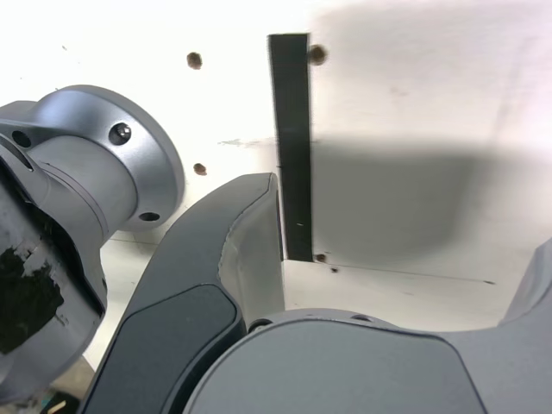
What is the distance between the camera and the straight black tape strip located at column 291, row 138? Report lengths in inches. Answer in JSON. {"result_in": 7.5}
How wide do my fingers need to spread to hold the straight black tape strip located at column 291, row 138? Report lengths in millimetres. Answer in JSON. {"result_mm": 19}
